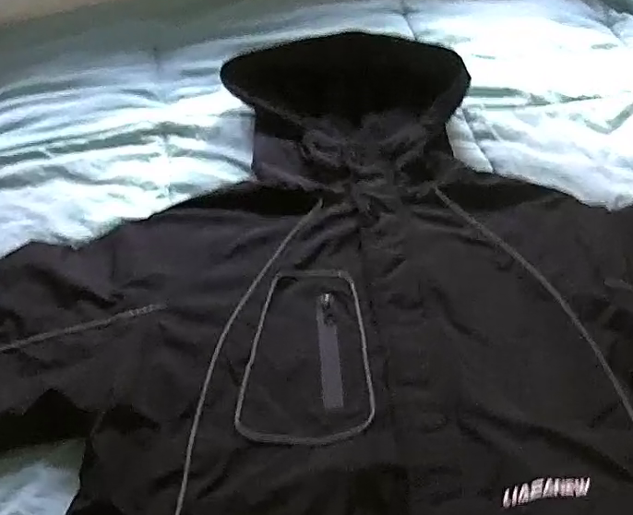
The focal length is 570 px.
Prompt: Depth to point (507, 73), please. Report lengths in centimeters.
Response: 69.3 cm

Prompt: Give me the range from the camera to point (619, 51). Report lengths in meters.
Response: 0.732 m

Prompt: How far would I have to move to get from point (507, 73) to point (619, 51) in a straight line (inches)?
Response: 8.7 in

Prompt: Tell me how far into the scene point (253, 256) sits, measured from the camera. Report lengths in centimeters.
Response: 51.1 cm

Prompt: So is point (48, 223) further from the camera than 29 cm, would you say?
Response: yes

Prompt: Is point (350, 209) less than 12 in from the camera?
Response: no

